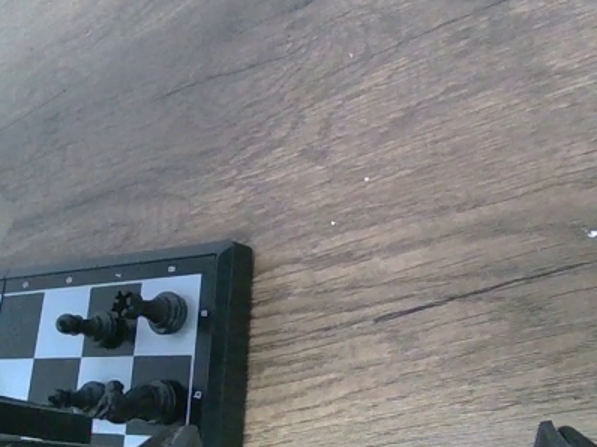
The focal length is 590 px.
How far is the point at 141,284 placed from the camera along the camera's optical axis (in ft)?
0.854

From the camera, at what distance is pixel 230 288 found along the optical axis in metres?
0.238

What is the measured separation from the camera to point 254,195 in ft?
0.865

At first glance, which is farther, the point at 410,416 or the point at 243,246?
the point at 243,246

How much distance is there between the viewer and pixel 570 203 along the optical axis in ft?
0.626

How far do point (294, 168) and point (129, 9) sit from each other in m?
0.168

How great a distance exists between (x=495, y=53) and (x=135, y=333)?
0.611 ft

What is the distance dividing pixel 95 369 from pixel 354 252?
126 millimetres

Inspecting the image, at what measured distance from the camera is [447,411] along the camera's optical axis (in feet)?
0.630

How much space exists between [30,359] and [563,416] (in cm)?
23.5

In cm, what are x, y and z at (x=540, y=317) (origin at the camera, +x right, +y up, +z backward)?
(8.0, -3.1, -18.5)

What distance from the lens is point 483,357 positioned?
191 mm

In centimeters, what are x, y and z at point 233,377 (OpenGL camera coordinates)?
(-2.5, -6.1, -23.1)

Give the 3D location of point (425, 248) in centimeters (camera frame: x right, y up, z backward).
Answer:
(4.7, -0.9, -21.4)

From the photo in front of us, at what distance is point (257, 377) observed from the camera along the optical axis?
0.236 meters

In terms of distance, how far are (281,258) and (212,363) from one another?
0.051 meters

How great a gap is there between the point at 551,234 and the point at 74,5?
0.326 m

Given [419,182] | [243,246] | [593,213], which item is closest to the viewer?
[593,213]

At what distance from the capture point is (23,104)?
0.381 m

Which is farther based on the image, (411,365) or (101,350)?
(101,350)

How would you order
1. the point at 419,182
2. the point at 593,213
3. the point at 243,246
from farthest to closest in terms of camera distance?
the point at 243,246
the point at 419,182
the point at 593,213

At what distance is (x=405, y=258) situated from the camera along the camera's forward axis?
0.712ft

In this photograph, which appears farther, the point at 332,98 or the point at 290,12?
the point at 290,12
